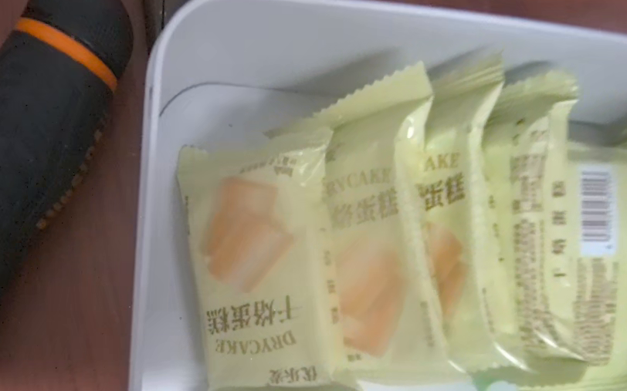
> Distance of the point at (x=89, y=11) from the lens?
15.2 centimeters, roughly.
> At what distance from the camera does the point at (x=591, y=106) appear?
20.0 centimeters.
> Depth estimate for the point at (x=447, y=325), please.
The point at (x=447, y=325) sits about 15.8 centimeters away.
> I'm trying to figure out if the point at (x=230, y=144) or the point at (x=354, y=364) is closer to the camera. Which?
Should be the point at (x=354, y=364).
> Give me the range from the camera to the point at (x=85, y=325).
Looks like 16.2 centimeters.
